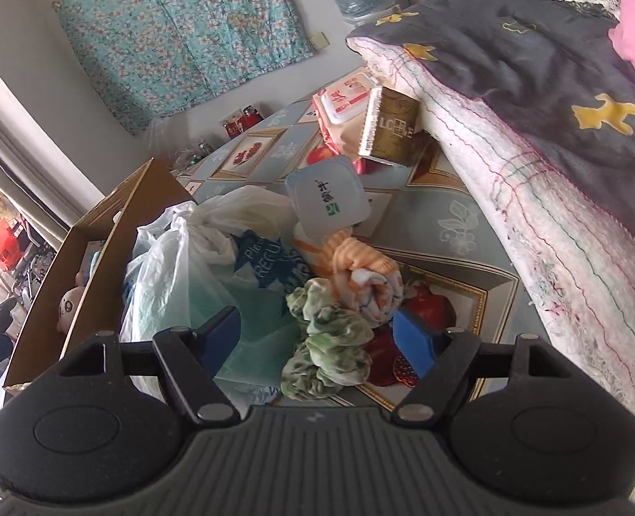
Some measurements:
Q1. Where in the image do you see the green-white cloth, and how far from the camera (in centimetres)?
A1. (329, 343), 20.4 centimetres

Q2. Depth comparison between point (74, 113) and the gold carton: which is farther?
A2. That's point (74, 113).

